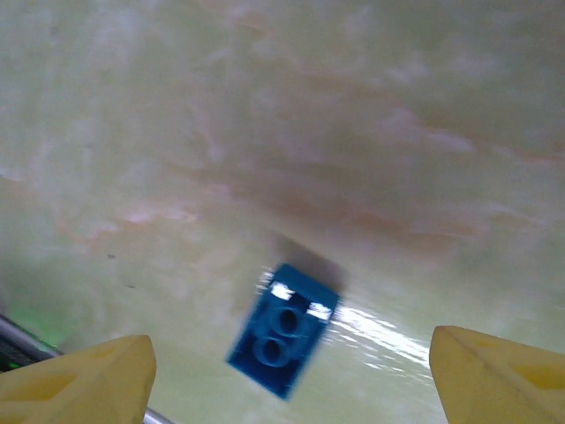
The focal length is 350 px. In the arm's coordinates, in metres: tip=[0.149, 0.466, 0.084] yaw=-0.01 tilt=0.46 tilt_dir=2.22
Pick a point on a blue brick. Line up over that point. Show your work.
Blue brick: pixel (284, 329)
Going straight down, the gripper lands at: (329, 285)
Error right in the image ~ -0.018 m
Error up in the image ~ -0.016 m
Image right, in the arm's axes = (cos(yaw), sin(yaw)) = (cos(-0.01), sin(-0.01)) = (1.000, -0.010)
Image up, in the arm's axes = (-sin(yaw), cos(yaw)) = (0.010, 1.000)
Move = error right * image right + error up * image up = -0.018 * (1.000, -0.010) + (-0.016) * (0.010, 1.000) = (-0.018, -0.016) m
New position = tip + move = (0.149, 0.466) + (-0.018, -0.016) = (0.131, 0.450) m
Distance to move = sqrt((-0.018)**2 + (-0.016)**2) = 0.024 m
Lined up already (within 0.02 m)? 0.024 >= 0.02, so no
